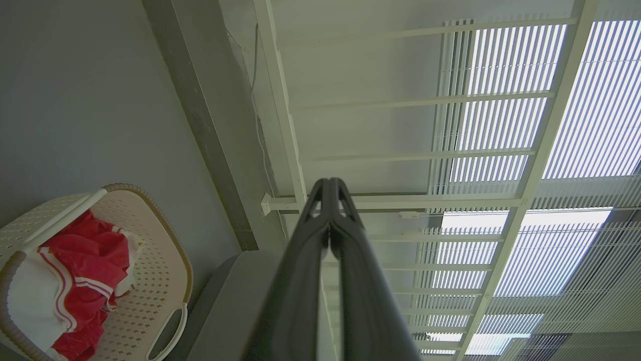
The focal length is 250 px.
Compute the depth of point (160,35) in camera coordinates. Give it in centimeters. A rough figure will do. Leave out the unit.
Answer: 57
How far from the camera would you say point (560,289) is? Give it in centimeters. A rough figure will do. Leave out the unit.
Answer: 127
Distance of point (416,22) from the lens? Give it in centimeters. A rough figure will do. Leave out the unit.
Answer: 80
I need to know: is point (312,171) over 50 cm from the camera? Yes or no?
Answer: yes
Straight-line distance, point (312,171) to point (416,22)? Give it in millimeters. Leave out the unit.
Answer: 704
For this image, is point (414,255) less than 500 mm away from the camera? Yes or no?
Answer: no
